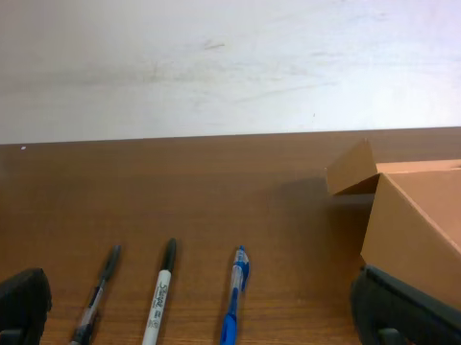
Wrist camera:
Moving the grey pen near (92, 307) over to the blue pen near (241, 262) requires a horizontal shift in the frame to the right.
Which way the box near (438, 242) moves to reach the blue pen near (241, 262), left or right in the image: left.
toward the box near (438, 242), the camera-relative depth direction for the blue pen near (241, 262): closer
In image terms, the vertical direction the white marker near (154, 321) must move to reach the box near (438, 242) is up.
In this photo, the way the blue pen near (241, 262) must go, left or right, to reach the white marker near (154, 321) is left.
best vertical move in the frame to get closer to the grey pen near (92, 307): down
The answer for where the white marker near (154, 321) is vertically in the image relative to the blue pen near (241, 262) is down.
